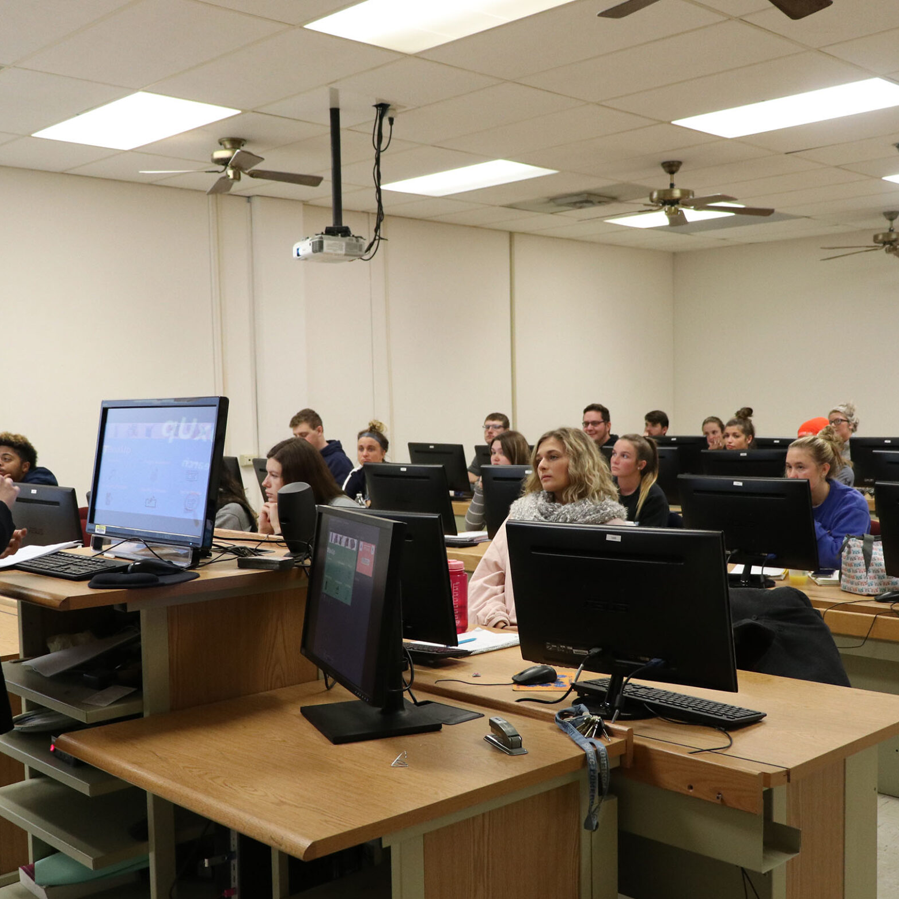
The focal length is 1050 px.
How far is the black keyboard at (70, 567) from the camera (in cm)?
250.4
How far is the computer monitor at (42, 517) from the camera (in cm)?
356.6
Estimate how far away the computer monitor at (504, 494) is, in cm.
502.7
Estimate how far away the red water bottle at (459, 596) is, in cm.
311.7
